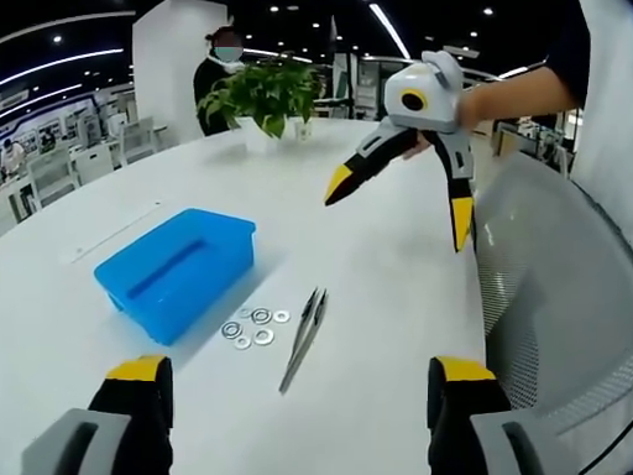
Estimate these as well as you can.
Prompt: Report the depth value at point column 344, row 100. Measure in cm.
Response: In camera coordinates, point column 344, row 100 has a depth of 194.3 cm.

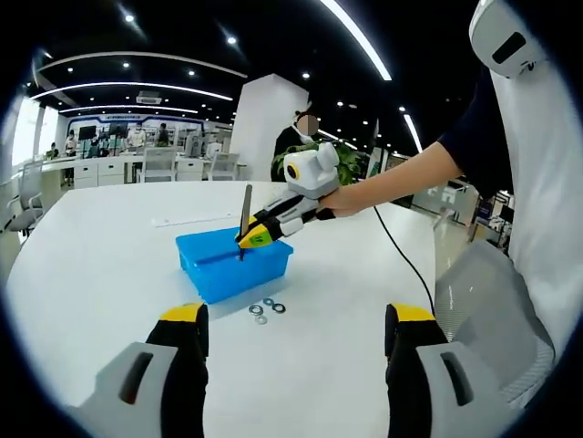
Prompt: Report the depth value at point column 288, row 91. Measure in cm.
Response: In camera coordinates, point column 288, row 91 has a depth of 313.6 cm.

